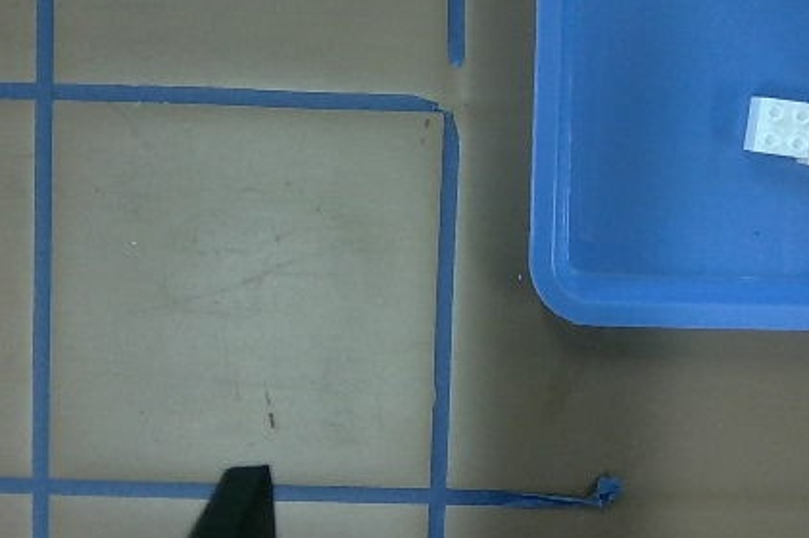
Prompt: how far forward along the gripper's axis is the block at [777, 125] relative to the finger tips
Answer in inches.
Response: around 14.4 inches

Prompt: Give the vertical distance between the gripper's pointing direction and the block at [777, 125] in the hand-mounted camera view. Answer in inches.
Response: up: 1.3 inches

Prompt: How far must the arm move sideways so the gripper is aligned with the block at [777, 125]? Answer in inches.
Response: right: 6.2 inches

